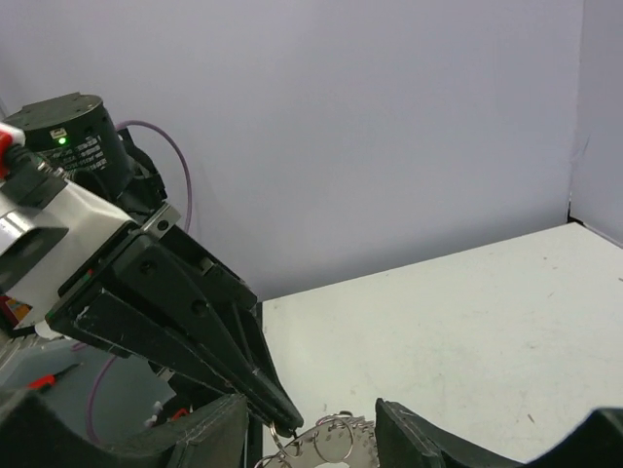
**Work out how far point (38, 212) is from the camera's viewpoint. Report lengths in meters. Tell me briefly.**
Roughly 0.155 m.

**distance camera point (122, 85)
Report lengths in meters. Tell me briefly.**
Maybe 0.649 m.

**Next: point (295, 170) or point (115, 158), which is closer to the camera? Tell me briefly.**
It looks like point (115, 158) is nearer.

